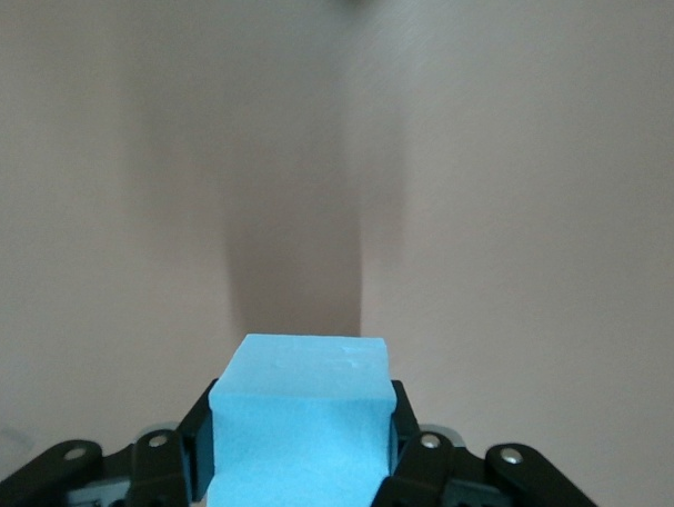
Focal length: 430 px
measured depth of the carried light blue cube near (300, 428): 12.9 cm
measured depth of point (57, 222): 23.2 cm
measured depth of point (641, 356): 23.2 cm
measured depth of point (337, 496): 13.1 cm
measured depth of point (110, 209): 23.0 cm
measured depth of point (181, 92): 22.3 cm
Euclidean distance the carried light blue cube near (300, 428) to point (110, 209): 16.9 cm
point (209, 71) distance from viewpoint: 22.2 cm
